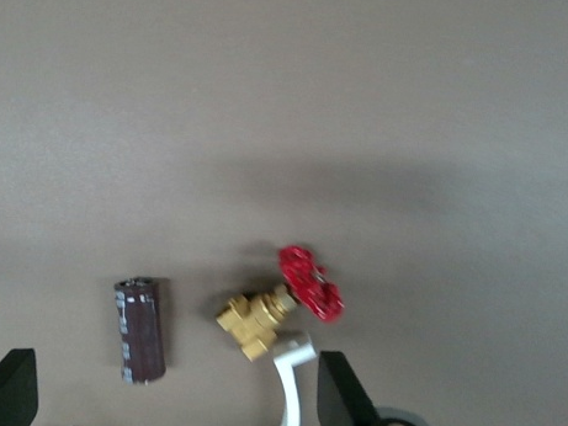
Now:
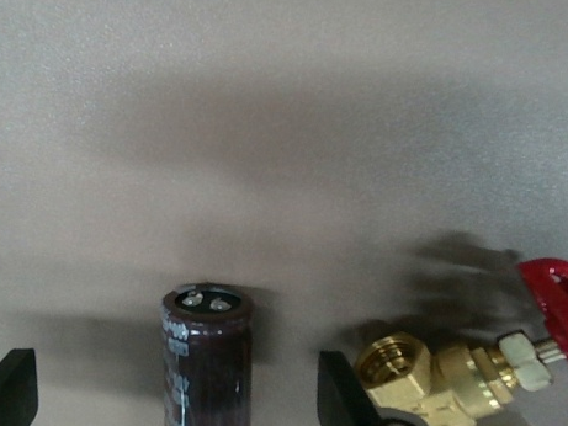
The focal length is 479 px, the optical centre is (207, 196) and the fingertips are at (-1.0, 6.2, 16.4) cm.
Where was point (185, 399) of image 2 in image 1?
[125, 330]
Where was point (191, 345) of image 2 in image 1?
[127, 303]
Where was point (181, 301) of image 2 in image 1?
[123, 283]
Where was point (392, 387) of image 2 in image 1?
[226, 316]
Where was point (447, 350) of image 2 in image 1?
[253, 297]
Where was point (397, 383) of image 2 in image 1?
[228, 314]
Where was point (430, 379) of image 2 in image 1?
[244, 312]
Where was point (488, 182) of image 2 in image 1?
[272, 214]
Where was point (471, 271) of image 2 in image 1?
[271, 260]
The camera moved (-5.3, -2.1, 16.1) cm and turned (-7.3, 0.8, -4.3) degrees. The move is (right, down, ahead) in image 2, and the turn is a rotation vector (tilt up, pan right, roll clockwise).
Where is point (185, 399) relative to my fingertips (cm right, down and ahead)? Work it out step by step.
In image 1: (125, 330)
Lens distortion: small
Corrected for the turn = (125, 330) rotated by (7.3, -0.8, 4.3) degrees = (113, 260)
Parallax in y = 260 − 399 = -139 px
Pixels from centre = 260 − 196 = 64 px
Depth = (focal length × move down − pixels from centre × move ahead) / parallax = (479 × (-2.1) − 64 × 16.1) / (-139) = (-1005.9 − 1030.4) / (-139) = -2036.3 / (-139) = 14.6 cm
Right of the camera = (x − centre x) × depth / focal length = (185 − 207) × 14.6 / 479 = -0.7 cm
Down from the camera = (y − centre y) × depth / focal length = (399 − 196) × 14.6 / 479 = 6.2 cm
Offset = (right, down, depth) − fingertips = (-0.7, 6.2, 14.6) − (-1.0, 6.2, 16.4) = (0.3, 0.0, -1.8) cm
Between the fingers? yes
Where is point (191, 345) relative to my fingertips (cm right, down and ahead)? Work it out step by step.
In image 1: (127, 303)
Lens distortion: small
Corrected for the turn = (127, 303) rotated by (7.3, -0.8, 4.3) degrees = (116, 234)
Parallax in y = 234 − 345 = -111 px
Pixels from centre = 234 − 196 = 38 px
Depth = (focal length × move down − pixels from centre × move ahead) / parallax = (479 × (-2.1) − 38 × 16.1) / (-111) = (-1005.9 − 611.8) / (-111) = -1617.7 / (-111) = 14.6 cm
Right of the camera = (x − centre x) × depth / focal length = (191 − 207) × 14.6 / 479 = -0.5 cm
Down from the camera = (y − centre y) × depth / focal length = (345 − 196) × 14.6 / 479 = 4.5 cm
Offset = (right, down, depth) − fingertips = (-0.5, 4.5, 14.6) − (-1.0, 6.2, 16.4) = (0.5, -1.7, -1.8) cm
Between the fingers? maybe
